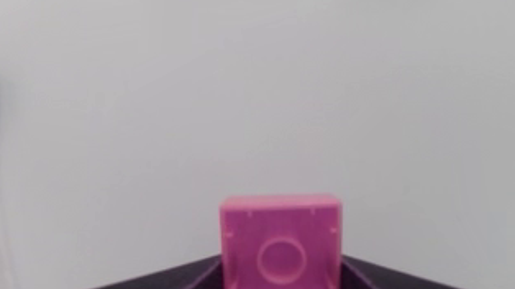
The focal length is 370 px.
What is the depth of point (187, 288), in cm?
6.7
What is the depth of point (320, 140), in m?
0.152
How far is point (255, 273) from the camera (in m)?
0.094
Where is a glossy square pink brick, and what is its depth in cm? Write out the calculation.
Pixel: (282, 253)
Edge pixels: (222, 258), (340, 255)
Size in pixels = sqrt((340 - 222)**2 + (258 - 255)**2) = 118 px
True size ~ 3.1 cm
Depth = focal length * true size / size in pixels = 370 * 3.1 / 118 = 9.7 cm
